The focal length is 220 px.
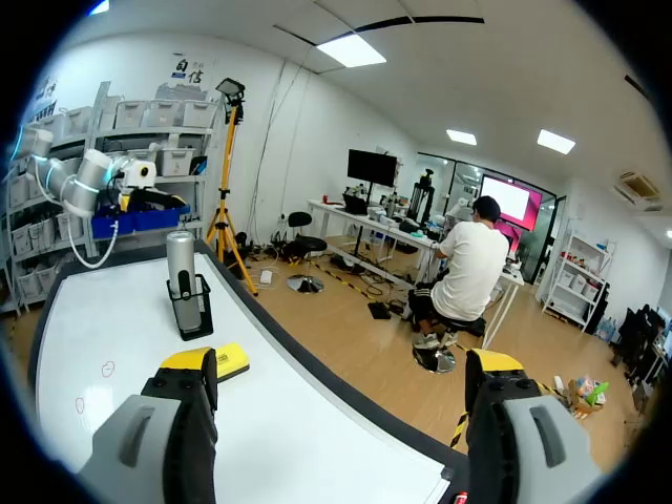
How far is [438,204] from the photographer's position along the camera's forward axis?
5.160 m

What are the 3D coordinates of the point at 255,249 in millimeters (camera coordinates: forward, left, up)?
(2630, 1071, 94)

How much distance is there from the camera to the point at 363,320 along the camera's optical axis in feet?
6.055

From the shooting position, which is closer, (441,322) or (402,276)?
(441,322)

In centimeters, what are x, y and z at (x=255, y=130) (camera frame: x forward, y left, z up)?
(220.1, 102.5, 151.0)

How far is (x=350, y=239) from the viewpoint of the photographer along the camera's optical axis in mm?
3931

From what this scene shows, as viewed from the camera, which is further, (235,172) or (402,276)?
(402,276)

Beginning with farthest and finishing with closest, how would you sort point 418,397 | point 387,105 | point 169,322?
1. point 387,105
2. point 418,397
3. point 169,322

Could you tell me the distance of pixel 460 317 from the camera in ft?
4.022

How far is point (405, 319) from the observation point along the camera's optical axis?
76.57 inches

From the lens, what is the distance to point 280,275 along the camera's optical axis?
2.291 m

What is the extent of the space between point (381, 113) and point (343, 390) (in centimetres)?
471.8

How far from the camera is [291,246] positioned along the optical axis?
2641 millimetres

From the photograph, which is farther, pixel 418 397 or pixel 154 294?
pixel 418 397

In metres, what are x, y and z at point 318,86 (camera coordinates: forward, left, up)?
(2.521, 0.330, 2.483)

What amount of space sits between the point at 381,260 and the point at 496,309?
1811 millimetres

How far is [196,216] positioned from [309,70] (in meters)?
2.476

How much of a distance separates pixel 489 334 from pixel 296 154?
3.233 meters

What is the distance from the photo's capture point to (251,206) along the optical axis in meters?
2.588

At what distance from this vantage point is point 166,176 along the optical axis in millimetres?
1290

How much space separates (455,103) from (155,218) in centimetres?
392.9

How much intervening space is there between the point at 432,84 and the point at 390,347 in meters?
3.182

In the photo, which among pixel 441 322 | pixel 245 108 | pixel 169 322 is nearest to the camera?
pixel 169 322
